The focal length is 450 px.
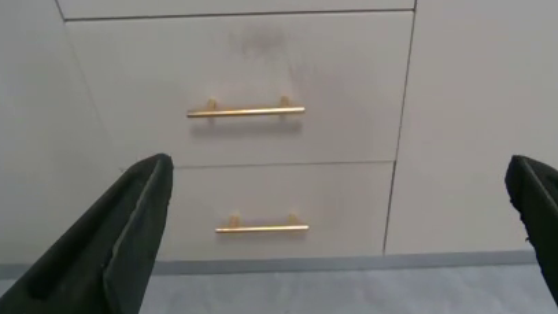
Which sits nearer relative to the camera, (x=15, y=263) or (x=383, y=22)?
(x=383, y=22)

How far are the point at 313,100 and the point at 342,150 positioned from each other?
3.91 inches

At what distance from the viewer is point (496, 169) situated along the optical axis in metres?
0.695

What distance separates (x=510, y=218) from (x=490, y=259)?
0.128 meters

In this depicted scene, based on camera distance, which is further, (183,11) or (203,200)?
(203,200)

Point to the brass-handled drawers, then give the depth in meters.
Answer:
(244, 84), 0.602 meters

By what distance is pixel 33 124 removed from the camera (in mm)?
651

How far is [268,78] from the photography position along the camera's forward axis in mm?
597

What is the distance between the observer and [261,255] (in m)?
0.846

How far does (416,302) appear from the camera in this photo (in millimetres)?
803

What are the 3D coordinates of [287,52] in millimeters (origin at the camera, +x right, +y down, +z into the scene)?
(11, -130, 572)

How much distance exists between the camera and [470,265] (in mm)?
849

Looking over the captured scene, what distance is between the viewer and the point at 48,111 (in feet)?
2.086

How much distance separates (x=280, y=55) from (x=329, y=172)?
0.213 meters

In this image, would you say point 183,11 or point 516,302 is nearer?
point 183,11

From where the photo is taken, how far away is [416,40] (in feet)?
1.832

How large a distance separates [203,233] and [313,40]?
1.329 ft

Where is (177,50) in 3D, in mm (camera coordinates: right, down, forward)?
(-124, -132, 573)
